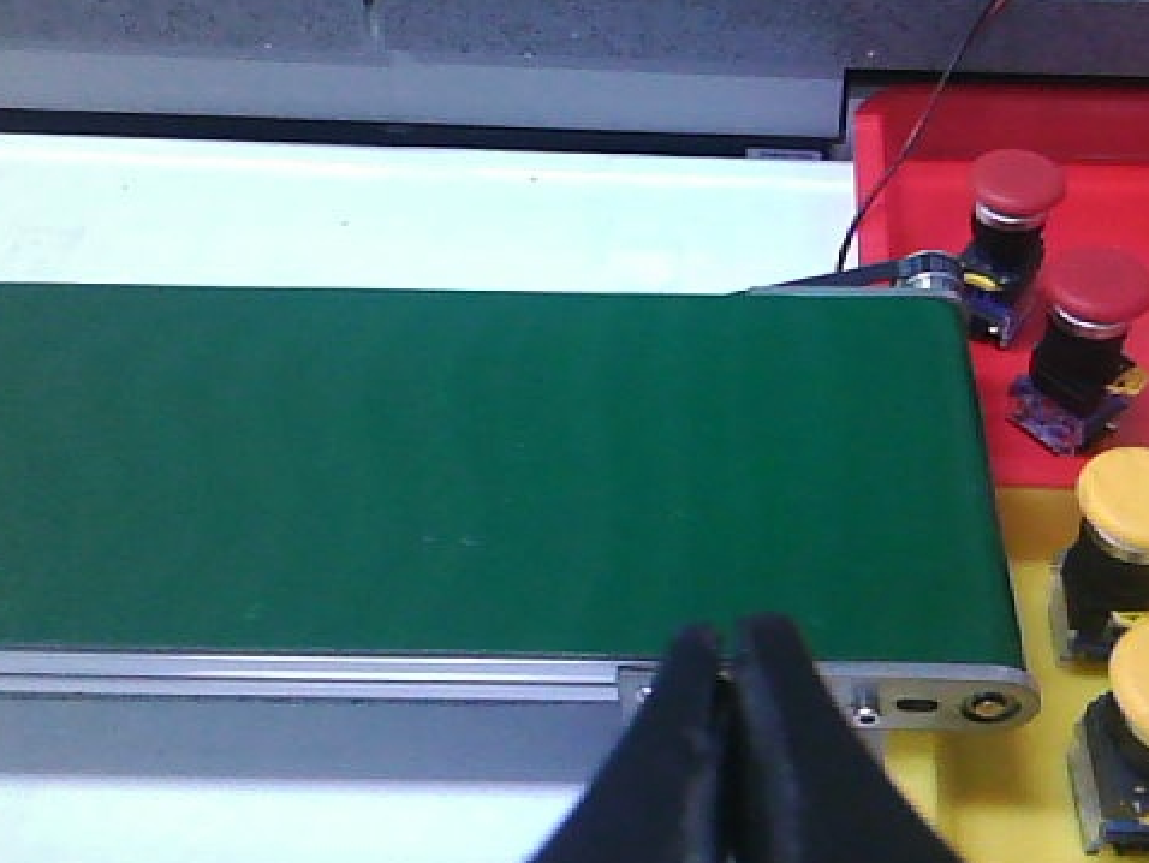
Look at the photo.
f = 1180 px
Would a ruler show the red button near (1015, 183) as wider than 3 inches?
no
